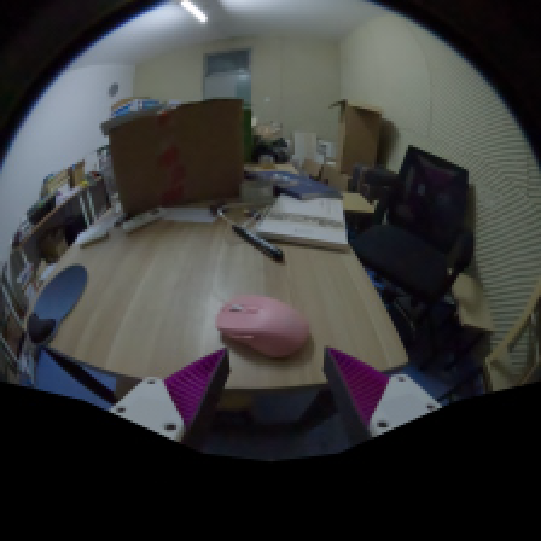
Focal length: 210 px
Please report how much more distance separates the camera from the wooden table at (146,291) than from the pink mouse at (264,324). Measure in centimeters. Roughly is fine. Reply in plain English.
by 8 cm
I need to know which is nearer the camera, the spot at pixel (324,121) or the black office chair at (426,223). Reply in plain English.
Should be the black office chair at (426,223).
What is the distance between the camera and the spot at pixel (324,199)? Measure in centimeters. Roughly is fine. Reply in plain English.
Depth: 56 cm.
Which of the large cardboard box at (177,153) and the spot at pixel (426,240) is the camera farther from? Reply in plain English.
Looks like the spot at pixel (426,240).
